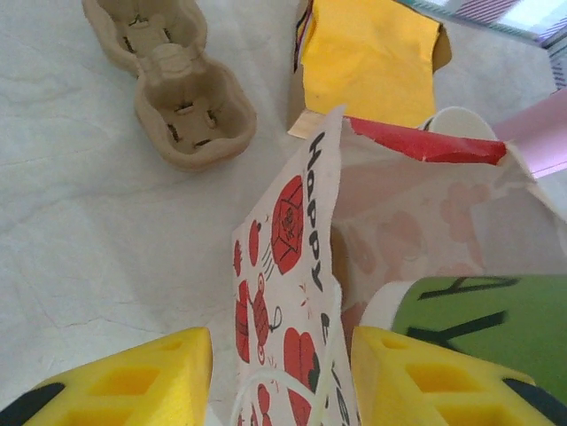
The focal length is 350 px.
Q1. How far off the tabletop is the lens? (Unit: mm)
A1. The camera is 364 millimeters above the tabletop.

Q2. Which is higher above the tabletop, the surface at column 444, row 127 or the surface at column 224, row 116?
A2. The one that's higher is the surface at column 444, row 127.

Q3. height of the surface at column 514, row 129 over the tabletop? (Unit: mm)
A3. Measured up from the tabletop, the surface at column 514, row 129 is at 46 millimeters.

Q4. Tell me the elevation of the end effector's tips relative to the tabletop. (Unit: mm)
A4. The fingertips are 271 millimeters off the tabletop.

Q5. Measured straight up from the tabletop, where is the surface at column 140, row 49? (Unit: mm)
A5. Relative to the tabletop, the height of the surface at column 140, row 49 is 21 millimeters.

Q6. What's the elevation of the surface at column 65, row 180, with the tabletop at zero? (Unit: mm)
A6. Relative to the tabletop, the height of the surface at column 65, row 180 is 0 millimeters.

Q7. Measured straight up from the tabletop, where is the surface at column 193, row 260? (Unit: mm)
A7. The surface at column 193, row 260 is 0 millimeters above the tabletop.

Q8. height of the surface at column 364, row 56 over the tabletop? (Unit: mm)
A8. Relative to the tabletop, the height of the surface at column 364, row 56 is 46 millimeters.

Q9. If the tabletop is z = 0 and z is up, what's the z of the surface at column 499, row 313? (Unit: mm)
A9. Measured up from the tabletop, the surface at column 499, row 313 is at 288 millimeters.

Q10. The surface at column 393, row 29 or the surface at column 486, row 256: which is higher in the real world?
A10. Of the surface at column 393, row 29 and the surface at column 486, row 256, the surface at column 486, row 256 is higher.

